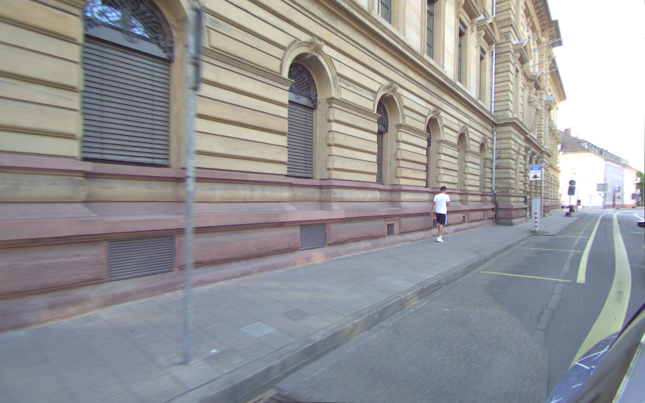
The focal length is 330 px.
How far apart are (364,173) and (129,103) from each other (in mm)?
5575

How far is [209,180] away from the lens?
5248mm

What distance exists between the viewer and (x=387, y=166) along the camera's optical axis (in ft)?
34.4

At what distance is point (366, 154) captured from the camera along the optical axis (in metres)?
8.76

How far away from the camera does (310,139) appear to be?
7778 mm

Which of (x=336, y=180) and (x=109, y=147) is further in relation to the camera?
(x=336, y=180)

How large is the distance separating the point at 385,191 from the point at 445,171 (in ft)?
13.9

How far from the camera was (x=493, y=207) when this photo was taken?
18.7m

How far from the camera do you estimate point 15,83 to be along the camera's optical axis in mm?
3501

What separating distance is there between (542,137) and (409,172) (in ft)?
83.7

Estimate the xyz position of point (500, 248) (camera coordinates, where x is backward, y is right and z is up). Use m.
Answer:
(-9.94, 5.44, -1.46)

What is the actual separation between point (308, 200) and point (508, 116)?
1582 centimetres

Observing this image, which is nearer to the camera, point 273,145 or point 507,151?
point 273,145

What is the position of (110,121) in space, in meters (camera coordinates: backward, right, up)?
(-4.62, -2.88, 1.02)

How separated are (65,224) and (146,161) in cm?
154

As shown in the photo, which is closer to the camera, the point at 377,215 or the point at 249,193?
the point at 249,193

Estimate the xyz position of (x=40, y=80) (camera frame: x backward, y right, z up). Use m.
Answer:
(-3.69, -3.07, 1.25)

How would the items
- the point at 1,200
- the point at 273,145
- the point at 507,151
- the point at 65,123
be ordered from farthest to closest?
the point at 507,151, the point at 273,145, the point at 65,123, the point at 1,200

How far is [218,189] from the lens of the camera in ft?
17.4

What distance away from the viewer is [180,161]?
527 cm

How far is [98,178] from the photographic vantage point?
4.36 metres

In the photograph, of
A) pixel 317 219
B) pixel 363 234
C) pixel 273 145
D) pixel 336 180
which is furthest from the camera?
pixel 363 234

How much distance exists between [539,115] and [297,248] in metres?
27.2
